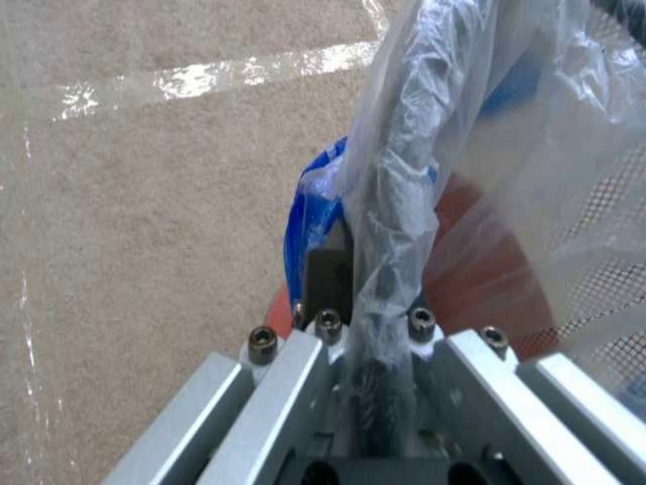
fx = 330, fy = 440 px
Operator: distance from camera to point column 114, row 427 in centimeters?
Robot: Around 33.0 cm.
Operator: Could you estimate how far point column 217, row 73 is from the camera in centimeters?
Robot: Around 50.4 cm.
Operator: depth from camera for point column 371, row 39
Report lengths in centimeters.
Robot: Around 64.0 cm.
